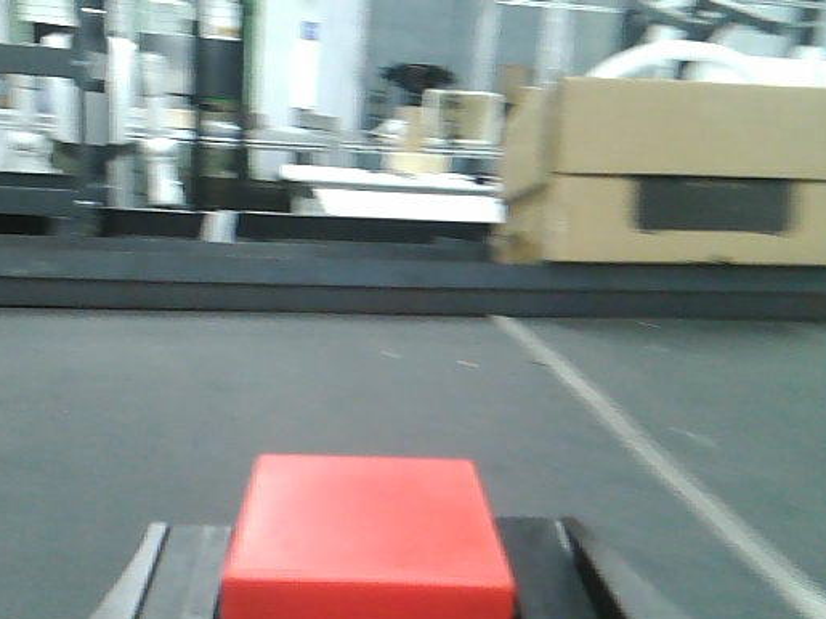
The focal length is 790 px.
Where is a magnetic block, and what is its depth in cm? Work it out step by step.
Location: (369, 581)
Edge pixels: (222, 612), (512, 612)
Size in the image = 512 - 222 = 290 px
True size ≈ 3.4 cm
Distance from the camera = focal length * true size / size in the image = 790 * 3.4 / 290 = 9.3 cm
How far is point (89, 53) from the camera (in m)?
1.732
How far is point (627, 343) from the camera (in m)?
1.090
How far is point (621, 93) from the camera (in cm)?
112.2
